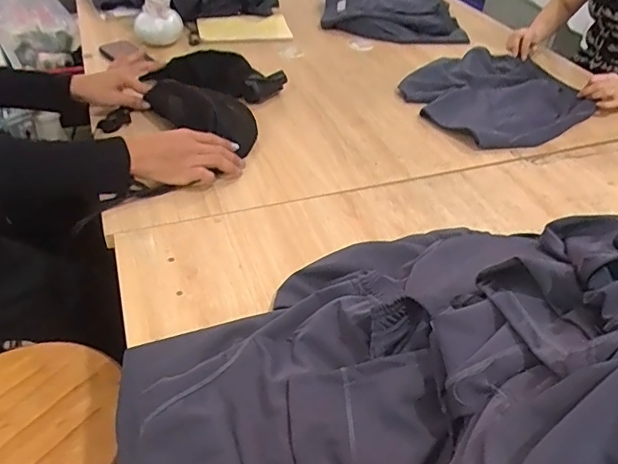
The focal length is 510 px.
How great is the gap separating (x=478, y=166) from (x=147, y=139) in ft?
1.896

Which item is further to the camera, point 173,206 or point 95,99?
point 95,99

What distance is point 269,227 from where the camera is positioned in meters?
0.777

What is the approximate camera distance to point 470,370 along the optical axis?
43.6 cm

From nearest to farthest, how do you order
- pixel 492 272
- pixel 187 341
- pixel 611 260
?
1. pixel 611 260
2. pixel 492 272
3. pixel 187 341

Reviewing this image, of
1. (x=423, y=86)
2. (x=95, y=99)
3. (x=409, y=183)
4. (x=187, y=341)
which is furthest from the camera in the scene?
(x=423, y=86)

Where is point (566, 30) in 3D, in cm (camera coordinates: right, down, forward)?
(96.1, -75.0, 189.7)

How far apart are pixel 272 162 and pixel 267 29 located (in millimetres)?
658

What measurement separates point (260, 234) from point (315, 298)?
181 mm

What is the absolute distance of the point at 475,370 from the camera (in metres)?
0.434

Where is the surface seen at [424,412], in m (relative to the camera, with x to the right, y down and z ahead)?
(0.107, 0.167, 0.469)

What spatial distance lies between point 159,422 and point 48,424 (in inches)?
12.38

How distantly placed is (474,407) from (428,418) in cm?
5.6

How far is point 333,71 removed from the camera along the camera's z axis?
1193 millimetres

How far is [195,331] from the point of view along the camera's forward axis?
598mm

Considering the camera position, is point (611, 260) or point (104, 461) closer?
point (611, 260)

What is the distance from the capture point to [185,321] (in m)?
0.620

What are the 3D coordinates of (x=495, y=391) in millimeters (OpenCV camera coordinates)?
(154, 132, 419)

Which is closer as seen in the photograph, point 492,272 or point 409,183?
point 492,272

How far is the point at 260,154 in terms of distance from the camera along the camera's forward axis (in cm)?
91.3

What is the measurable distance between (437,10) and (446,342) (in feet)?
3.895

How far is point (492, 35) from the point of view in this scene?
143.0cm

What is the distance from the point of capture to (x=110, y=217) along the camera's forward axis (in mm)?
771
